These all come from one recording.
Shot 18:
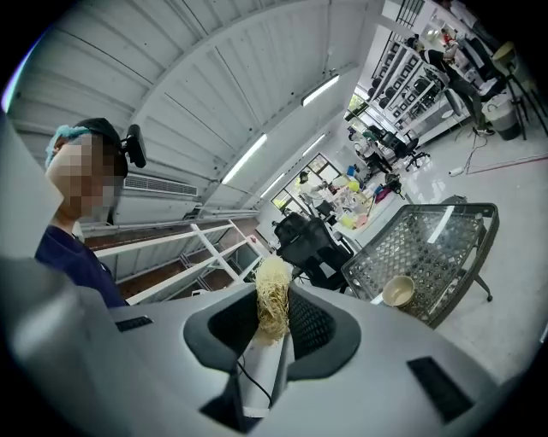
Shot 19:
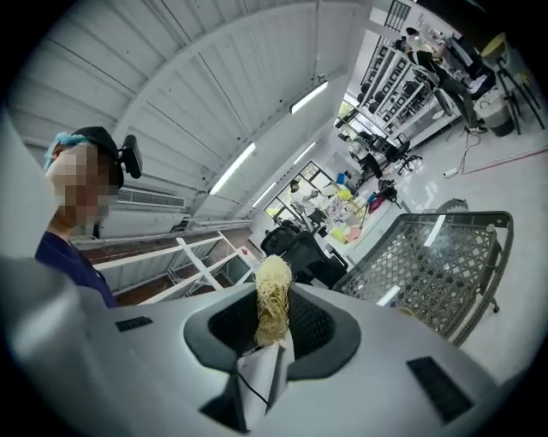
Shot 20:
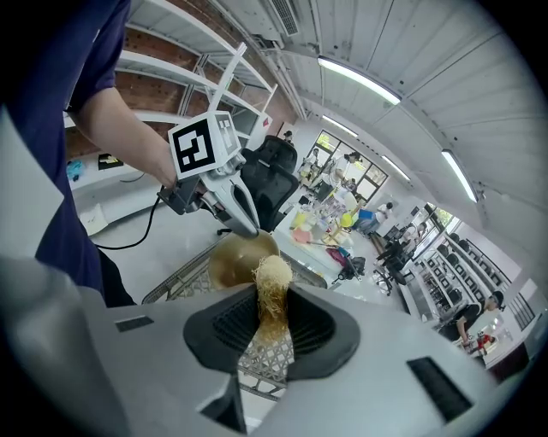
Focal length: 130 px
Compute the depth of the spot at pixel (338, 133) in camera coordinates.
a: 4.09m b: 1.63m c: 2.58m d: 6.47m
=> a: 4.09m
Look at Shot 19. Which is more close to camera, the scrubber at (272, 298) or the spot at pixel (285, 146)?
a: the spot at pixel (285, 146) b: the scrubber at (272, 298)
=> b: the scrubber at (272, 298)
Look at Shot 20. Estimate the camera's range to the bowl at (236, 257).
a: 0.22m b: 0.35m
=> a: 0.22m
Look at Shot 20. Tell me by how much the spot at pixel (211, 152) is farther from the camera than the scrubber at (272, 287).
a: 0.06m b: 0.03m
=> b: 0.03m
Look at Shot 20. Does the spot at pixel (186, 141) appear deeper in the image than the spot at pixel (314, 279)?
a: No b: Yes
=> a: No
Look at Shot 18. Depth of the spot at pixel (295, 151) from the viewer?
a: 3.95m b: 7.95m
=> a: 3.95m
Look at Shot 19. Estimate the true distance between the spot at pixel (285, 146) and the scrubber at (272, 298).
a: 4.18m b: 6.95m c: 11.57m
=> a: 4.18m
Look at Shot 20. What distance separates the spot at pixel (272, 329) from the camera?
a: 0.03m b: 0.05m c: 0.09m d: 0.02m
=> c: 0.09m
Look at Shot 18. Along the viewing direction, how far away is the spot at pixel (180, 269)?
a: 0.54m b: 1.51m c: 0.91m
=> b: 1.51m
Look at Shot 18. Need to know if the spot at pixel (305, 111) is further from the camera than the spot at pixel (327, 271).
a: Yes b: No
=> a: Yes
